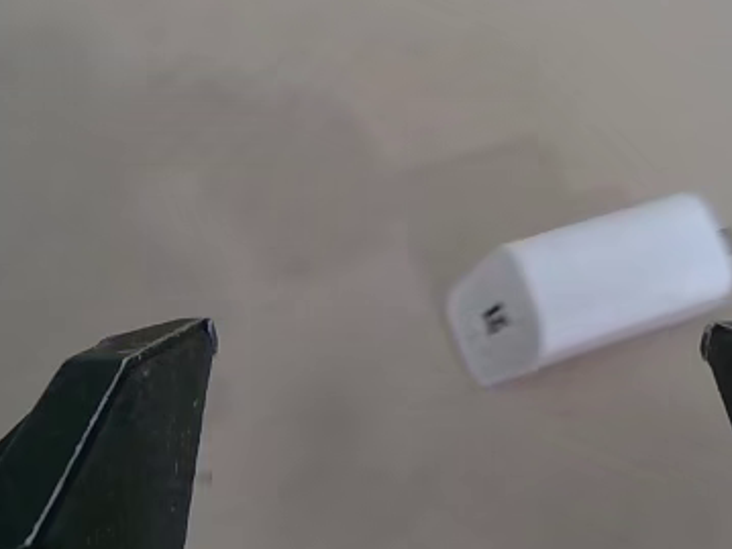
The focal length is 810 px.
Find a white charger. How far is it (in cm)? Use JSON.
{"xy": [590, 292], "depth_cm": 14.4}
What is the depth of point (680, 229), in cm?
15.3
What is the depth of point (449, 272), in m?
0.175
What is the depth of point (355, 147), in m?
0.180
